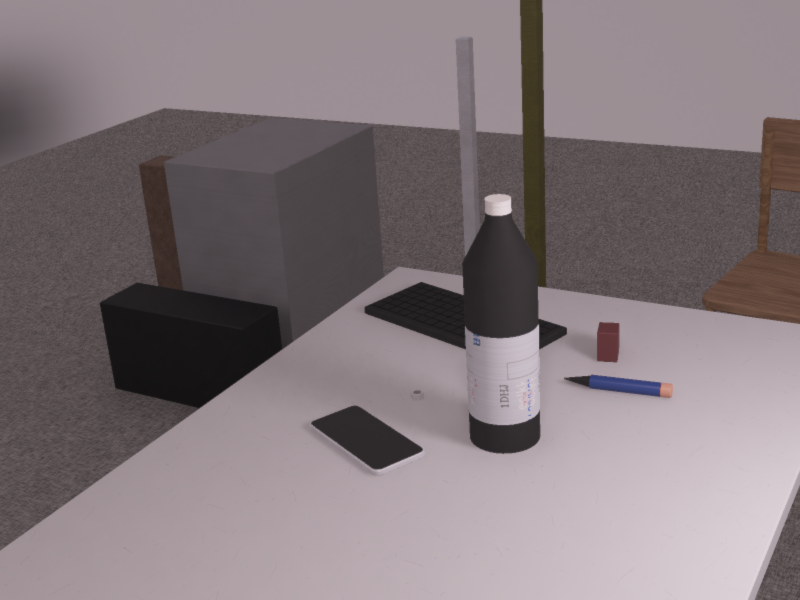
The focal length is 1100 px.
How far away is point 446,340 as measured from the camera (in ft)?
5.368

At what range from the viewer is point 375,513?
4.072 feet

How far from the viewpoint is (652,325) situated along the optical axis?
1.650m

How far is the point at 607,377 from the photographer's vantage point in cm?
146.6

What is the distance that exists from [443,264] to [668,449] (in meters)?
3.220

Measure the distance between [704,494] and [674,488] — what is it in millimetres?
34

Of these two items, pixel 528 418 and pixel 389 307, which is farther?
pixel 389 307

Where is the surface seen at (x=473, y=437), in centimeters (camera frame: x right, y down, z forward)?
(9.1, 17.0, 136.2)

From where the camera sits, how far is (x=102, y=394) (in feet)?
11.942

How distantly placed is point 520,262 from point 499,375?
0.140m

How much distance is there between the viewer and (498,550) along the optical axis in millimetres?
1163

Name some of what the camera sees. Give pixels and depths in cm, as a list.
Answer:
- phone [367, 440]: 137.5 cm
- bottle [502, 334]: 127.8 cm

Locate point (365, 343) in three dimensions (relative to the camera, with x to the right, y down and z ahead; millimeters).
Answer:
(-52, 65, 1656)

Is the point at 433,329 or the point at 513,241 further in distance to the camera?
the point at 433,329

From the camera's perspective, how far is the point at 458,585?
1114mm

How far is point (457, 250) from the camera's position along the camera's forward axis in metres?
4.666

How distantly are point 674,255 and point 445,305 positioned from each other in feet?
9.599

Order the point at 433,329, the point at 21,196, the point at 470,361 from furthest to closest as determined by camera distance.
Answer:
the point at 21,196 → the point at 433,329 → the point at 470,361
